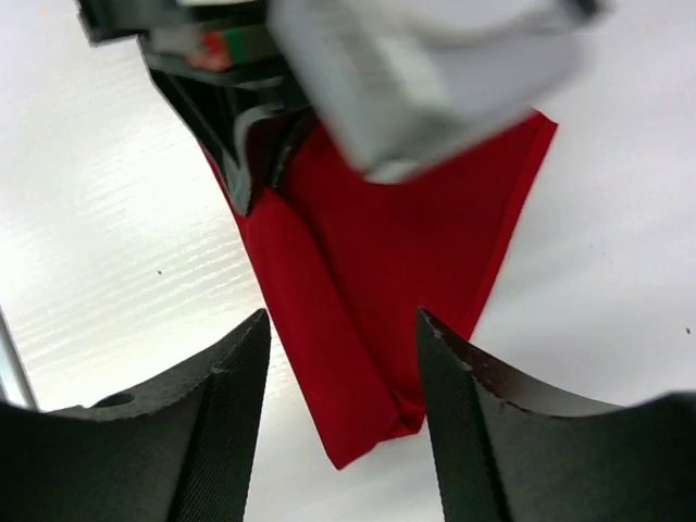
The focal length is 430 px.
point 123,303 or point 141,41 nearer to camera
Point 141,41

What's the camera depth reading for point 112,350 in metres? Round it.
0.23 metres

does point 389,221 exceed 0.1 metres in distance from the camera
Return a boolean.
True

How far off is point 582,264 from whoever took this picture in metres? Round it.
0.23 metres

